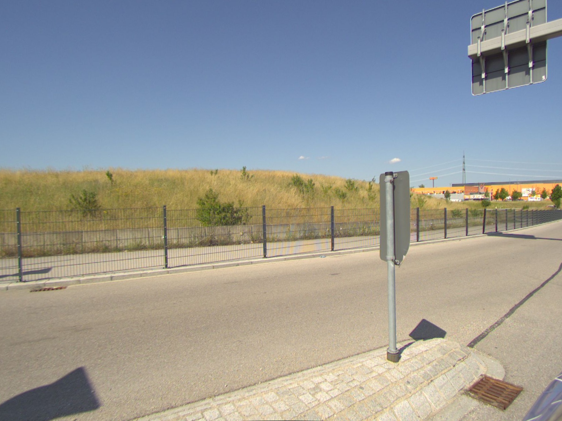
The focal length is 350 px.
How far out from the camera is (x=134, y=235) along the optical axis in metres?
11.8

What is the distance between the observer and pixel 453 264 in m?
8.74

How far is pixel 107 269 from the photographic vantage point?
7932 mm

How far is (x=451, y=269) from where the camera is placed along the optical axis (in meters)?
8.08

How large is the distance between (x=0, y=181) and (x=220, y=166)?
52.0 feet

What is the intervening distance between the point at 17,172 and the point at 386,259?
20.2m

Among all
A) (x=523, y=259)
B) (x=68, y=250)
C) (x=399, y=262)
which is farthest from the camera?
(x=68, y=250)

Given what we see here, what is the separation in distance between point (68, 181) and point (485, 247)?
18776 millimetres

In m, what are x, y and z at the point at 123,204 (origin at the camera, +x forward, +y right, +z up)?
(16.92, -7.60, 0.29)

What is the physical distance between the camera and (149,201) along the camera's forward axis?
61.9 feet

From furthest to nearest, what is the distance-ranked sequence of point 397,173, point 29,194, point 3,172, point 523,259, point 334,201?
1. point 334,201
2. point 3,172
3. point 29,194
4. point 523,259
5. point 397,173

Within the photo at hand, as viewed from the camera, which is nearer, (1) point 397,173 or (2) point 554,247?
(1) point 397,173

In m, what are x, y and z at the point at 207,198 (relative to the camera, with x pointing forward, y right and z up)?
(16.08, -3.40, 0.56)

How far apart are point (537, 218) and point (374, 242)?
80.8ft

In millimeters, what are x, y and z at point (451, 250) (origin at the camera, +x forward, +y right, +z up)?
(11359, 5582, -1270)

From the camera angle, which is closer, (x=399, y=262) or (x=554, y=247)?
(x=399, y=262)

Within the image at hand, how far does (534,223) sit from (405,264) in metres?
26.6

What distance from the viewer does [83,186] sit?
58.3ft

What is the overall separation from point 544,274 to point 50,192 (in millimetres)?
19676

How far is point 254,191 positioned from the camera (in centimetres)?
2251

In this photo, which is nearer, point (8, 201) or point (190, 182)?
point (8, 201)

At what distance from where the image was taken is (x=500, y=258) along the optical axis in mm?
9841

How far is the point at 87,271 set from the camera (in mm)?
7764
